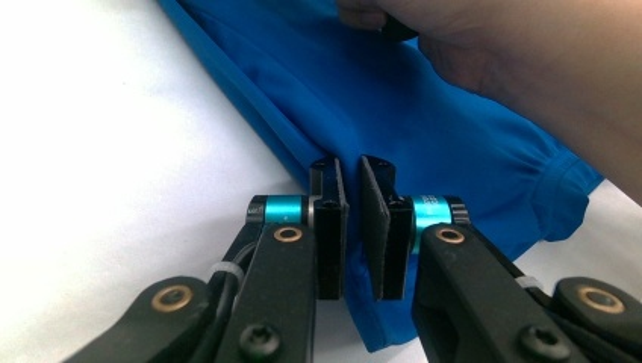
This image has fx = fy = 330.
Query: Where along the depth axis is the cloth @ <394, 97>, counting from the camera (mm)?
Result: 156 mm.
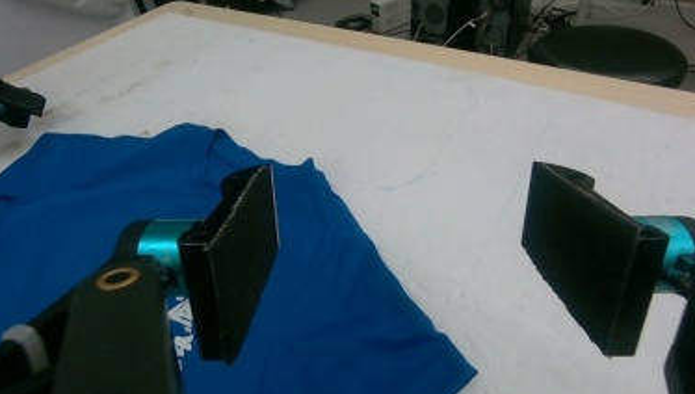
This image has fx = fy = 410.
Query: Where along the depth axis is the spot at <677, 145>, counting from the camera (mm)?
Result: 318 mm.
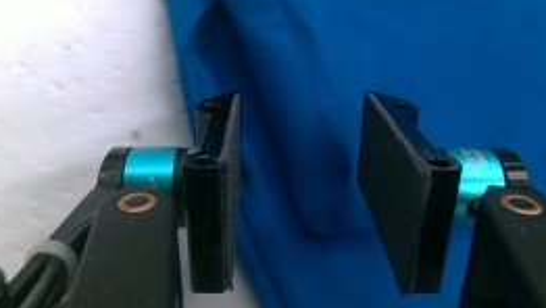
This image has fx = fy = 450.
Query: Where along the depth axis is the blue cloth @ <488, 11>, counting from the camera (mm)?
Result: 146 mm.
